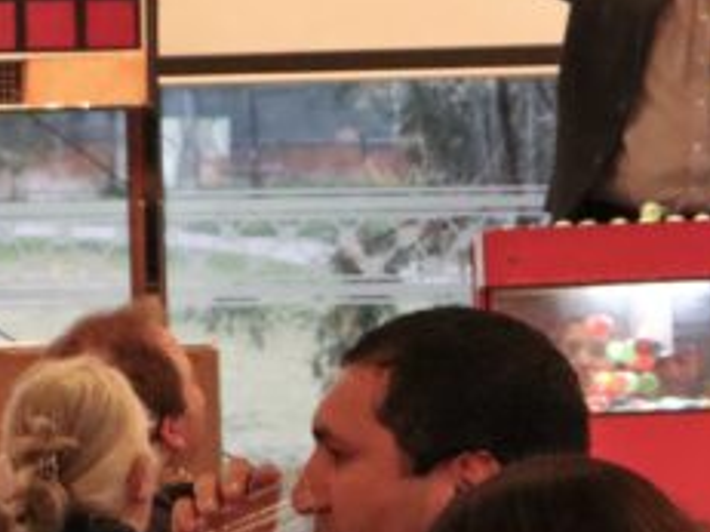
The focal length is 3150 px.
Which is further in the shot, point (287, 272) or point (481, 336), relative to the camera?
point (287, 272)

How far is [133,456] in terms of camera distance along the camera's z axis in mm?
4150

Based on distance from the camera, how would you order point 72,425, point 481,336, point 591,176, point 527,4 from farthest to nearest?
point 527,4, point 591,176, point 72,425, point 481,336

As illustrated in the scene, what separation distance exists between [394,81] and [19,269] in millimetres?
990

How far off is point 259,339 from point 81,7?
110 centimetres

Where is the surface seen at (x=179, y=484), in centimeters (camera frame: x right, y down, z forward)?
(-25, 31, 448)

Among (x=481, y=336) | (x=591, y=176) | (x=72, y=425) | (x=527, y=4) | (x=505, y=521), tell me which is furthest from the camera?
(x=527, y=4)

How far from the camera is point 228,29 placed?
23.0ft

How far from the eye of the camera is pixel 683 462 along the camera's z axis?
5389 mm

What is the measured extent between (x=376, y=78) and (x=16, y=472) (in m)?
3.04

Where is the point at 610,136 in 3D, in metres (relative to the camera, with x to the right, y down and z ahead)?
(0.48, -0.24, 5.88)

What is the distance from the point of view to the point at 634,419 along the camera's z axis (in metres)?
5.36

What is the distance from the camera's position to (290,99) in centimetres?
731

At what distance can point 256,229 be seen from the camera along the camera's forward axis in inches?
290

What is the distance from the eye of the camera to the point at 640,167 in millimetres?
5884

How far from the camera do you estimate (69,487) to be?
4.09m

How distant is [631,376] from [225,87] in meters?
2.03

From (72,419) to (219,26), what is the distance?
118 inches

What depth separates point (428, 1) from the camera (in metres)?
6.98

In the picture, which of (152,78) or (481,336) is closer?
(481,336)

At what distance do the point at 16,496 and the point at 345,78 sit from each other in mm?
3021

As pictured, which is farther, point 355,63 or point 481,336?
point 355,63

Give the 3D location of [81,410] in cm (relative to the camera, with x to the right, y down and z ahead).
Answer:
(-36, 19, 414)
